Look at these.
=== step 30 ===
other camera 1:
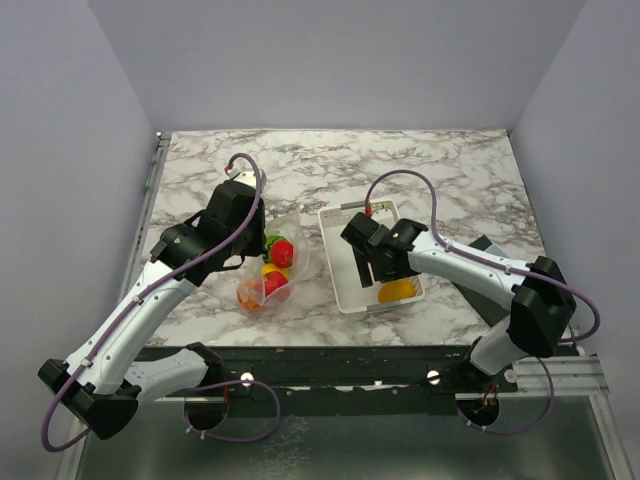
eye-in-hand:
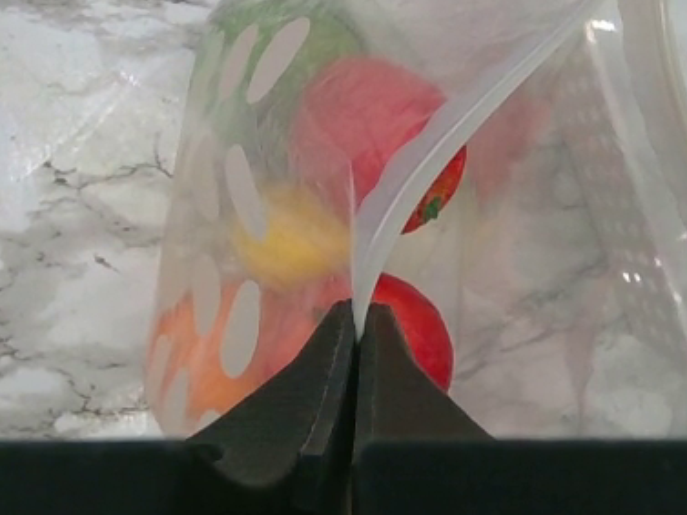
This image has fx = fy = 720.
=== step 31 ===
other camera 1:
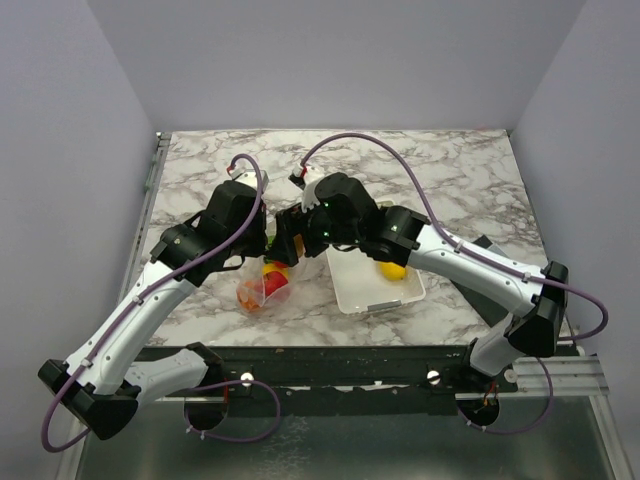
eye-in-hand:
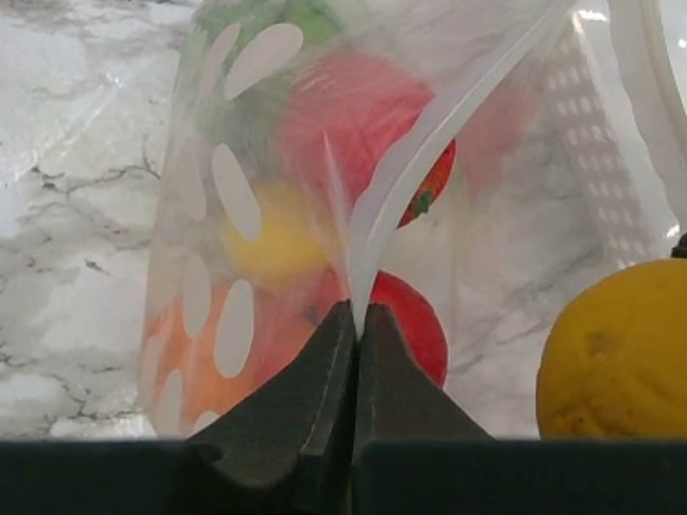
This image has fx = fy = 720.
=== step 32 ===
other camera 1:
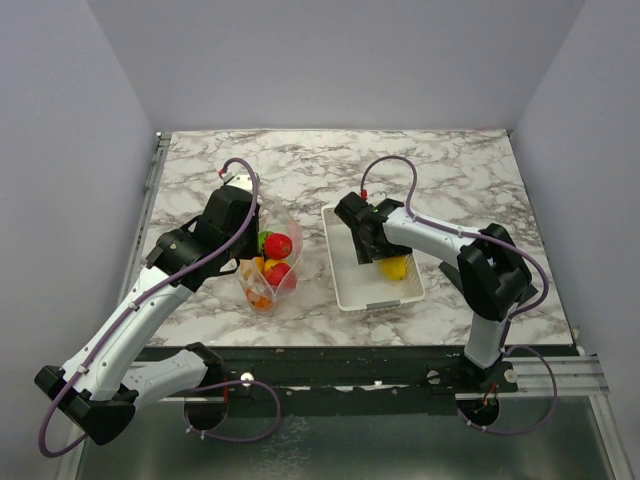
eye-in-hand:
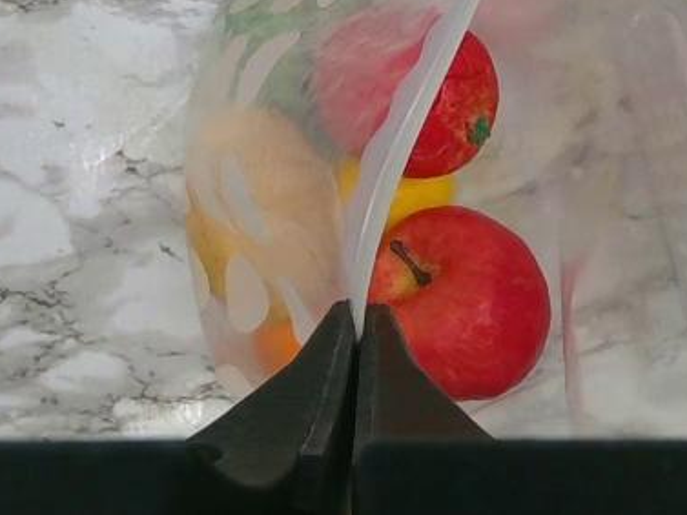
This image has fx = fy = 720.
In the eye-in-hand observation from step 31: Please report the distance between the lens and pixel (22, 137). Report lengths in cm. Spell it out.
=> Thirty-six centimetres
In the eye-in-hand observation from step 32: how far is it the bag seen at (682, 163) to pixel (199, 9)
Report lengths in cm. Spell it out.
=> Twenty-five centimetres
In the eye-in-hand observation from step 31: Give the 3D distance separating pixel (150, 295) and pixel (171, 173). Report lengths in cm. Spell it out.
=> Six centimetres
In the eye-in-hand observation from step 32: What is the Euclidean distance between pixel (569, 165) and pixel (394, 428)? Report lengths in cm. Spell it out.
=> Thirty-two centimetres
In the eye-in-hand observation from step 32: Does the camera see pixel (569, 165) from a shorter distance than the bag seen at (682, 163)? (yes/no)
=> No
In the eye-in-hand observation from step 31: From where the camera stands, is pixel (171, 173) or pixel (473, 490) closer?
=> Pixel (473, 490)
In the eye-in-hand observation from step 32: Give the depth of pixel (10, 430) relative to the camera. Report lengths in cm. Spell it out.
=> Thirty-eight centimetres
